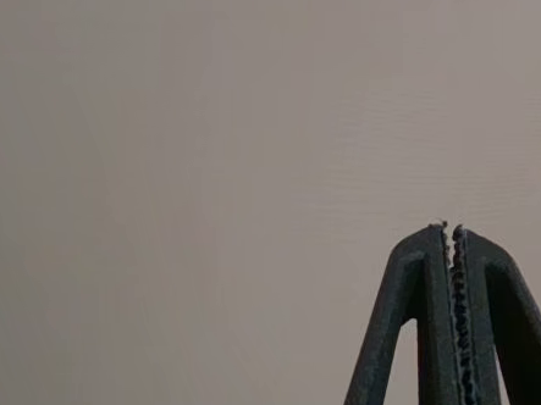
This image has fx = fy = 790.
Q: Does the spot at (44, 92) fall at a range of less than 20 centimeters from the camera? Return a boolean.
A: false
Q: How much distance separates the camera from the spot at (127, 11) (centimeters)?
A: 48.2
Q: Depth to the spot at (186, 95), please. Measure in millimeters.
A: 512
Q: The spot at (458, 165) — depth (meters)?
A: 0.533
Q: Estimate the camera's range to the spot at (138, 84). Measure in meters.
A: 0.509
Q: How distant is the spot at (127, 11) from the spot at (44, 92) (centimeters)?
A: 7.8
